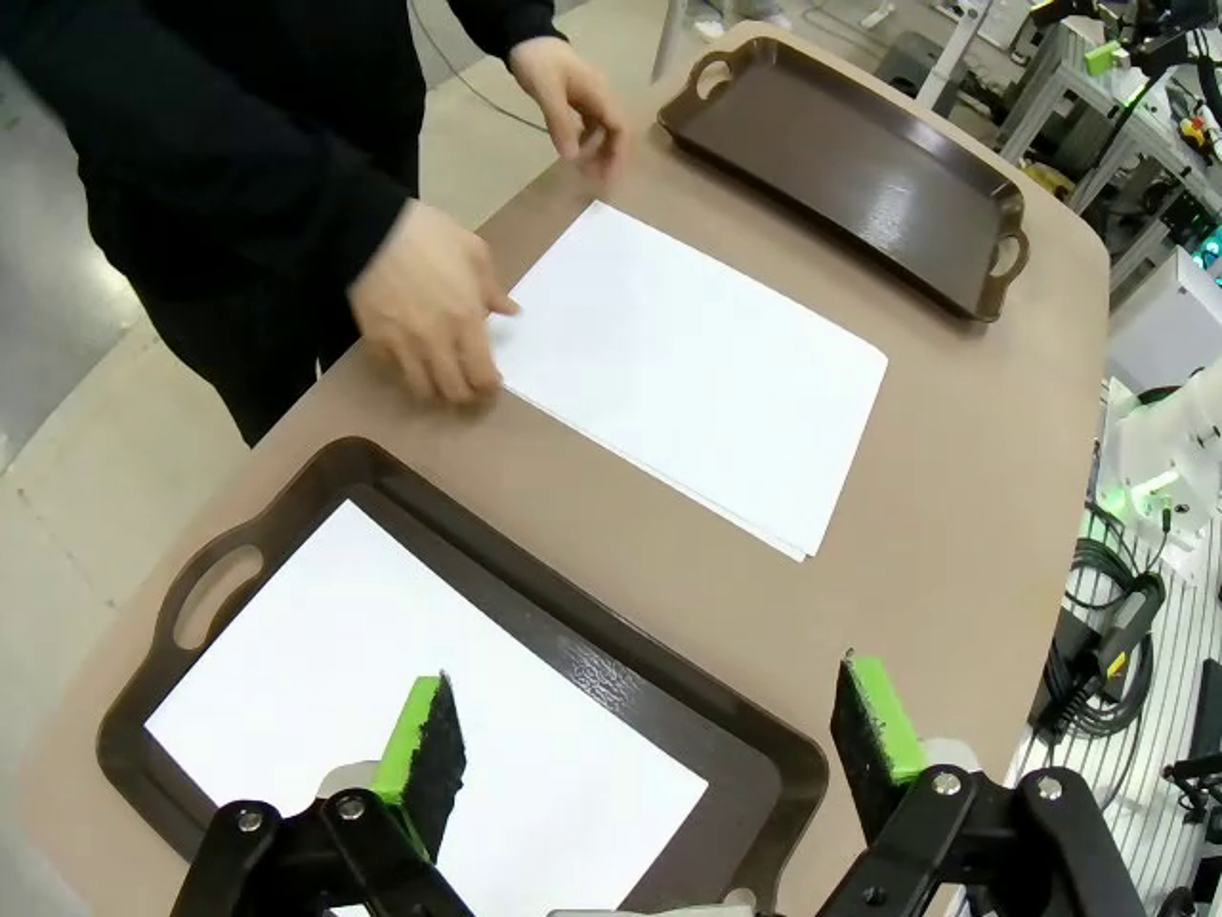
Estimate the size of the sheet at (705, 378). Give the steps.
Physical span ≈ 29.9 cm
Edge pixels: (525, 275), (850, 461)
Apparent span = √((850 − 525)² + (461 − 275)²) = 374 px
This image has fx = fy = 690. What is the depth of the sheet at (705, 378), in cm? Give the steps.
Distance from the camera = focal length × physical span ÷ apparent span = 690 × 29.9 ÷ 374 = 55.2 cm
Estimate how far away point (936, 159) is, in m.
0.715
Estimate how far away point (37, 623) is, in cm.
112.3
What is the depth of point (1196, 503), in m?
0.671
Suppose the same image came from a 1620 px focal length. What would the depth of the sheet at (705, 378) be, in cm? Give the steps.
Distance from the camera = focal length × physical span ÷ apparent span = 1620 × 29.9 ÷ 374 = 129.5 cm
